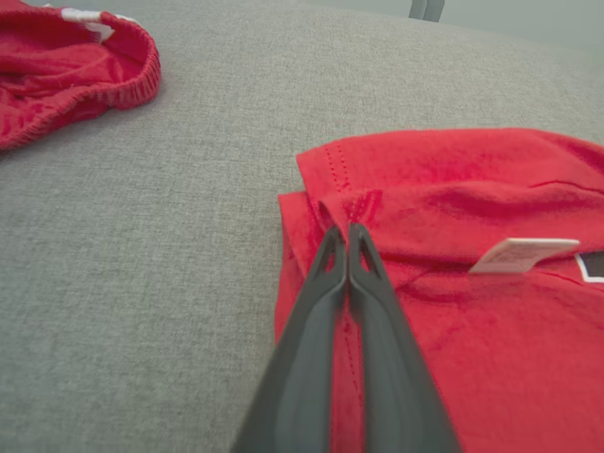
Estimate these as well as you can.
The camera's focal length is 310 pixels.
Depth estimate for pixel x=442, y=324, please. 0.116 m
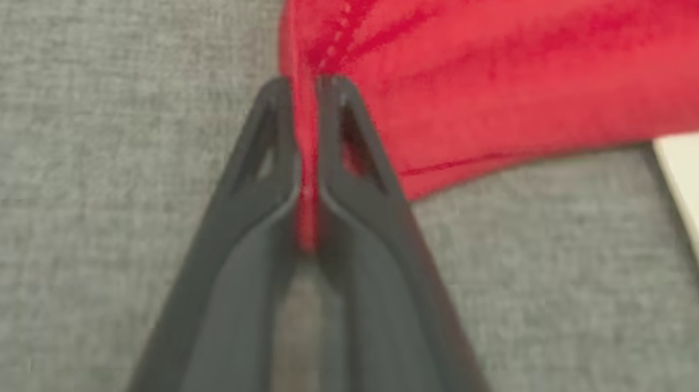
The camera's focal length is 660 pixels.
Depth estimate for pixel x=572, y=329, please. 0.096 m
